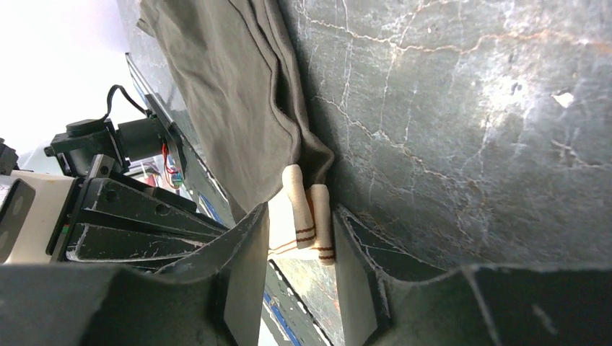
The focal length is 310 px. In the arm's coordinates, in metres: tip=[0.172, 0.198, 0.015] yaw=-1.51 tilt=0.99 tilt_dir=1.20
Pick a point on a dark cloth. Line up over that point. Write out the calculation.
Dark cloth: pixel (221, 37)
Going straight down, the gripper lands at: (301, 209)
Offset right in the picture ~ -0.077 m
Offset up in the picture ~ 0.069 m
Picture right, in the arm's axes = (cos(yaw), sin(yaw)) = (cos(-1.51), sin(-1.51)) = (0.061, -0.998)
Picture up, in the arm's axes = (-sin(yaw), cos(yaw)) = (0.998, 0.061)
Move = offset right * picture right + offset up * picture up = -0.077 * (0.061, -0.998) + 0.069 * (0.998, 0.061) = (0.064, 0.081) m
Goal = tip + move = (0.172, 0.198) + (0.064, 0.081) = (0.236, 0.279) m
Length of the move = sqrt(0.064**2 + 0.081**2) = 0.103 m
Lined up before the move (within 0.02 m)? 0.103 >= 0.02, so no
